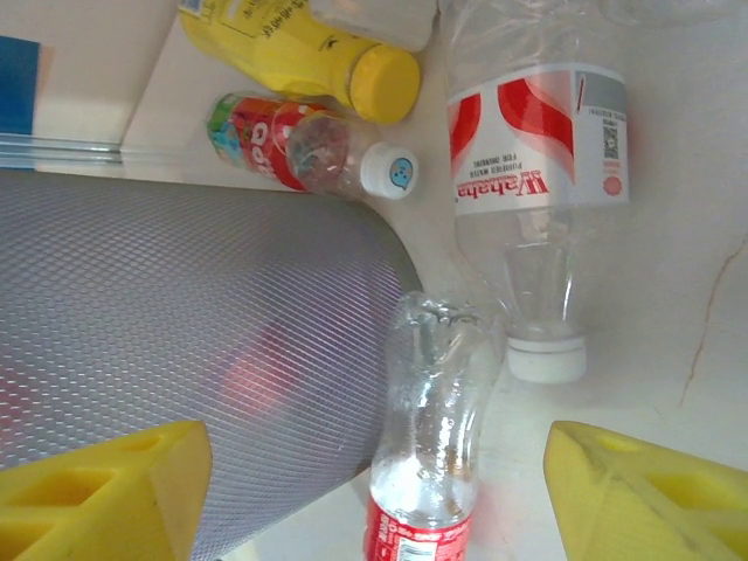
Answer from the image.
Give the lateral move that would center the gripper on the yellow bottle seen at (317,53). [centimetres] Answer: Left by 3.6 centimetres
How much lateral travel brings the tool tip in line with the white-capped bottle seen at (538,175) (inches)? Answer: Right by 2.2 inches
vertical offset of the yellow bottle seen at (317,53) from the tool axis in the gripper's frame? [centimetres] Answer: Up by 7.1 centimetres
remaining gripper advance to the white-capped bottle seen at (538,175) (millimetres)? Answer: Roughly 93 millimetres
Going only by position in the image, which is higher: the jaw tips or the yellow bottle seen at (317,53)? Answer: The yellow bottle seen at (317,53)
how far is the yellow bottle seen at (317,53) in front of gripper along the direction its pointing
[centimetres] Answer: Roughly 23.6 centimetres
